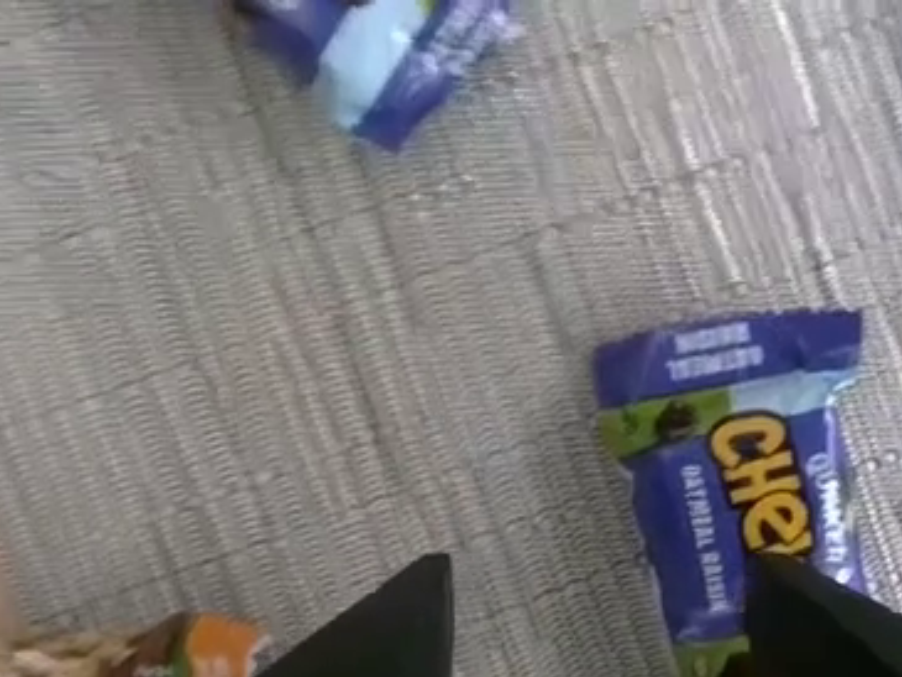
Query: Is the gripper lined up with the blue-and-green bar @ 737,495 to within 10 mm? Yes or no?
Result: No
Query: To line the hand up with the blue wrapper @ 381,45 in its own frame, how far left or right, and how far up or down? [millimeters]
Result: Left 33 mm, up 70 mm
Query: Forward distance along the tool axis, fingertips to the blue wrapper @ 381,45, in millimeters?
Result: About 40 mm
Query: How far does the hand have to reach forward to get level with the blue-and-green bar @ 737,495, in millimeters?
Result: About 19 mm
